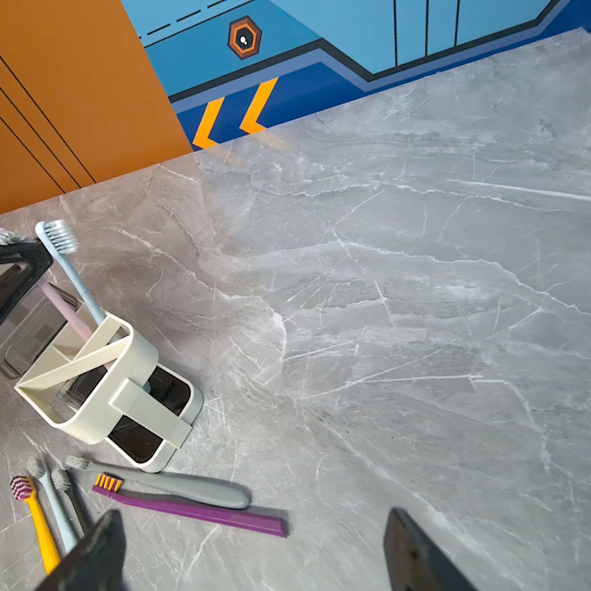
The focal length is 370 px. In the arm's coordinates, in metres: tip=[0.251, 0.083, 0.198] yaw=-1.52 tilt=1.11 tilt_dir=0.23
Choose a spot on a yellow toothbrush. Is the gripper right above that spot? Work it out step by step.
Yellow toothbrush: pixel (23, 492)
Going straight down, the gripper lands at: (353, 572)
Gap right in the image ≈ -0.291 m
Gap up in the image ≈ 0.061 m
Image right, in the arm's axes = (cos(yaw), sin(yaw)) = (cos(-1.52), sin(-1.52)) = (0.051, -0.999)
Image up, in the arm's axes = (-sin(yaw), cos(yaw)) = (0.999, 0.051)
Move = gap right × image right + gap up × image up = -0.291 × (0.051, -0.999) + 0.061 × (0.999, 0.051) = (0.046, 0.294) m
Target = tip + move = (0.251, 0.083) + (0.046, 0.294) = (0.297, 0.377) m
Length of the move = √(0.046² + 0.294²) = 0.298 m
Lined up (within 0.02 m)? 0.298 ≥ 0.02, so no
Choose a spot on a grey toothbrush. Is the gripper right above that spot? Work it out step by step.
Grey toothbrush: pixel (209, 492)
Going straight down, the gripper lands at: (353, 572)
Gap right in the image ≈ -0.106 m
Gap up in the image ≈ 0.051 m
Image right, in the arm's axes = (cos(yaw), sin(yaw)) = (cos(-1.52), sin(-1.52)) = (0.051, -0.999)
Image up, in the arm's axes = (-sin(yaw), cos(yaw)) = (0.999, 0.051)
Move = gap right × image right + gap up × image up = -0.106 × (0.051, -0.999) + 0.051 × (0.999, 0.051) = (0.046, 0.108) m
Target = tip + move = (0.251, 0.083) + (0.046, 0.108) = (0.297, 0.191) m
Length of the move = √(0.046² + 0.108²) = 0.117 m
Lined up (within 0.02 m)? 0.117 ≥ 0.02, so no
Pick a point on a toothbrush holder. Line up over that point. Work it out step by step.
Toothbrush holder: pixel (118, 399)
Going straight down, the gripper lands at: (353, 572)
Gap right in the image ≈ -0.135 m
Gap up in the image ≈ 0.092 m
Image right, in the arm's axes = (cos(yaw), sin(yaw)) = (cos(-1.52), sin(-1.52)) = (0.051, -0.999)
Image up, in the arm's axes = (-sin(yaw), cos(yaw)) = (0.999, 0.051)
Move = gap right × image right + gap up × image up = -0.135 × (0.051, -0.999) + 0.092 × (0.999, 0.051) = (0.085, 0.140) m
Target = tip + move = (0.251, 0.083) + (0.085, 0.140) = (0.336, 0.223) m
Length of the move = √(0.085² + 0.140²) = 0.164 m
Lined up to begin with (within 0.02 m)? 0.164 ≥ 0.02, so no
